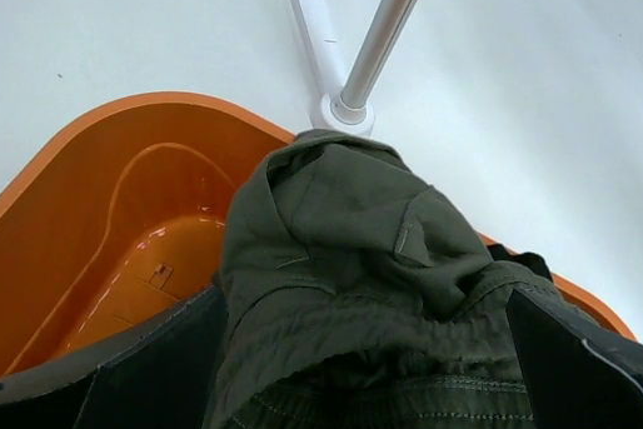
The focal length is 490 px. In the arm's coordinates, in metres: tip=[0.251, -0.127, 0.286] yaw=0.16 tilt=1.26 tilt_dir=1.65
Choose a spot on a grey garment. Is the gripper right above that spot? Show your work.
Grey garment: pixel (372, 395)
Where the gripper would land: (349, 320)
Gap right in the picture ≈ 0.022 m
Gap up in the picture ≈ -0.022 m
Picture right, in the arm's axes = (cos(yaw), sin(yaw)) = (cos(0.16), sin(0.16)) = (0.987, 0.159)
Picture up, in the arm's axes = (-sin(yaw), cos(yaw)) = (-0.159, 0.987)
Move = gap right × picture right + gap up × picture up = 0.022 × (0.987, 0.159) + (-0.022) × (-0.159, 0.987) = (0.025, -0.018) m
New position = tip + move = (0.251, -0.127) + (0.025, -0.018) = (0.276, -0.145) m
Distance to move = √(0.025² + (-0.018)²) = 0.031 m
Lined up (within 0.02 m)? 0.031 ≥ 0.02, so no
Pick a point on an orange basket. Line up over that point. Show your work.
Orange basket: pixel (103, 235)
Where the gripper would land: (349, 320)
Gap right in the picture ≈ -0.137 m
Gap up in the picture ≈ 0.085 m
Picture right, in the arm's axes = (cos(yaw), sin(yaw)) = (cos(0.16), sin(0.16)) = (0.987, 0.159)
Picture up, in the arm's axes = (-sin(yaw), cos(yaw)) = (-0.159, 0.987)
Move = gap right × picture right + gap up × picture up = -0.137 × (0.987, 0.159) + 0.085 × (-0.159, 0.987) = (-0.149, 0.062) m
New position = tip + move = (0.251, -0.127) + (-0.149, 0.062) = (0.102, -0.065) m
Distance to move = √((-0.149)² + 0.062²) = 0.161 m
Lined up already (within 0.02 m)? 0.161 ≥ 0.02, so no
